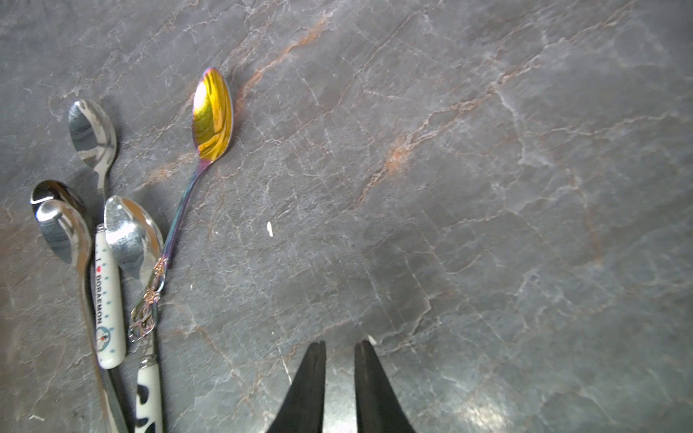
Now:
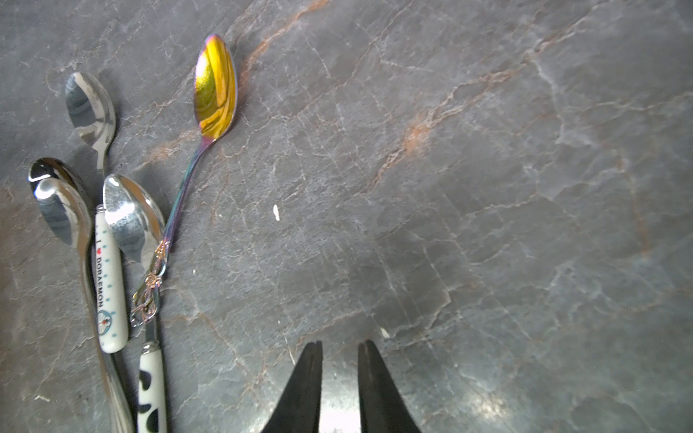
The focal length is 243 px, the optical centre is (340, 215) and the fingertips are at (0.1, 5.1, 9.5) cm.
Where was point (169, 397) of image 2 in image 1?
[166, 410]
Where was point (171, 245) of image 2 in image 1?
[169, 262]
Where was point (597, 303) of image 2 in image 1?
[559, 306]
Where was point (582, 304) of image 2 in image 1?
[547, 308]
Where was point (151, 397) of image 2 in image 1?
[148, 411]
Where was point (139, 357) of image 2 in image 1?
[136, 372]
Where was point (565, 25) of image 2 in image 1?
[523, 61]
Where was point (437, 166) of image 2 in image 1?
[416, 185]
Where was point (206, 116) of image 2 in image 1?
[204, 141]
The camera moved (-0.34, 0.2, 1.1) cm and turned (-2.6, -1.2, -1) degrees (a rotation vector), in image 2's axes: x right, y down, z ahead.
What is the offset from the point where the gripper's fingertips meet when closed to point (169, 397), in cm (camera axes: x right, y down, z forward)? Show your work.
Match in image 1: (166, 410)
Lens distortion: small
With the camera's turn undone = (166, 410) rotated by (2.6, 1.2, 1) degrees = (176, 387)
Parallax in y = 387 − 397 = -10 px
Pixels from centre = 387 − 215 = 172 px
Depth = (focal length × move down − pixels from centre × move ahead) ÷ parallax = (243 × 0.2 − 172 × 1.1) ÷ (-10) = (48.6 − 189.2) ÷ (-10) = -140.6 ÷ (-10) = 14.1 cm
Right of the camera ≈ -9.9 cm
Down from the camera ≈ 9.9 cm
From the fingertips = (right, down, depth) − fingertips = (-9.9, 9.9, 14.1) − (0.1, 5.1, 9.5) = (-10.0, 4.8, 4.6) cm
Would closing now pinch that exact spot? no
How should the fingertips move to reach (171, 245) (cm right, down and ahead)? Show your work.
Match in image 1: (169, 262)
Lens distortion: small
With the camera's turn undone = (169, 262) rotated by (2.6, 1.2, 1) degrees = (177, 247)
Parallax in x = 177 − 171 = 6 px, too small to triangulate
Depth ≈ 15.3 cm
Right of the camera = (x − centre x) × depth ÷ focal length = (171 − 340) × 15.3 ÷ 243 = -10.6 cm
Down from the camera = (y − centre y) × depth ÷ focal length = (245 − 215) × 15.3 ÷ 243 = 1.9 cm
From the fingertips = (right, down, depth) − fingertips = (-10.6, 1.9, 15.3) − (0.1, 5.1, 9.5) = (-10.7, -3.2, 5.8) cm
Would closing now pinch that exact spot? no
